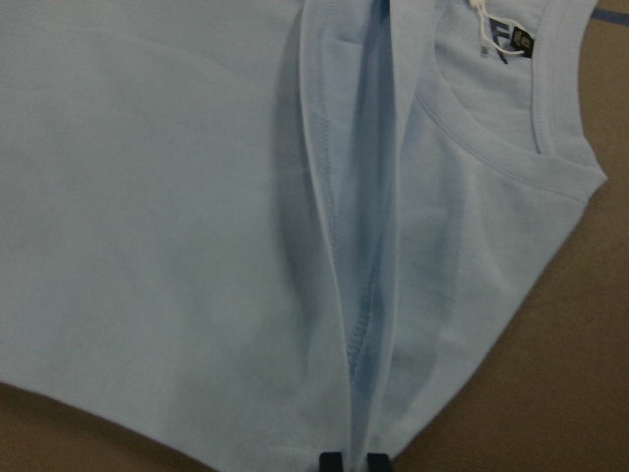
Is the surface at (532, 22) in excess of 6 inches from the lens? yes
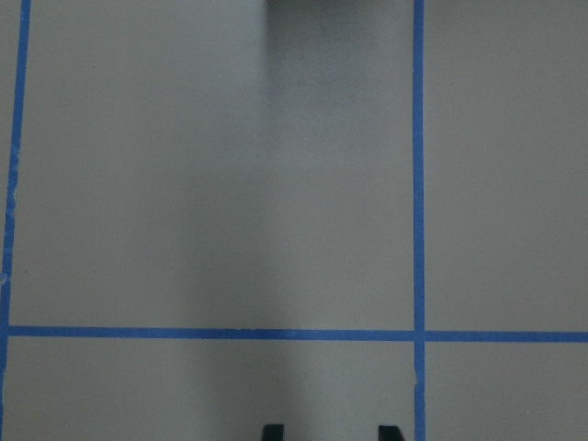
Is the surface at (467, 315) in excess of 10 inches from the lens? yes
